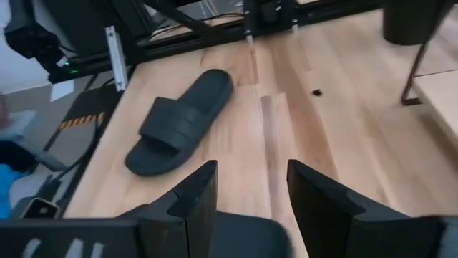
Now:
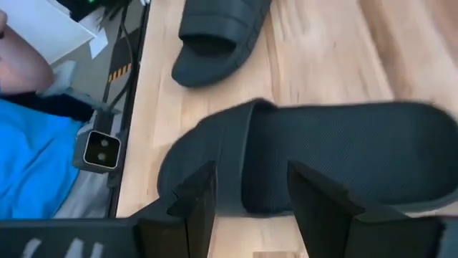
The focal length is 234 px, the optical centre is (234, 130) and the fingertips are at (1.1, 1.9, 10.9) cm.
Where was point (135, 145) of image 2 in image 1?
[73, 213]
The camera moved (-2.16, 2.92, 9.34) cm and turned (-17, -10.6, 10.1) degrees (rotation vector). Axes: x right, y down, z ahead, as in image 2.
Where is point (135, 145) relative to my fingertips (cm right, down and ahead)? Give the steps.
In image 1: (73, 213)
Lens distortion: small, but the parallax is too slight for a reliable depth
Estimated depth ≈ 31.1 cm
Right of the camera = (x - centre x) × depth / focal length = (135 - 234) × 31.1 / 234 = -13.2 cm
Down from the camera = (y - centre y) × depth / focal length = (145 - 130) × 31.1 / 234 = 2.0 cm
Offset = (right, down, depth) - fingertips = (-13.2, 2.0, 31.1) - (1.1, 1.9, 10.9) = (-14.3, 0.1, 20.2) cm
Between the fingers? no
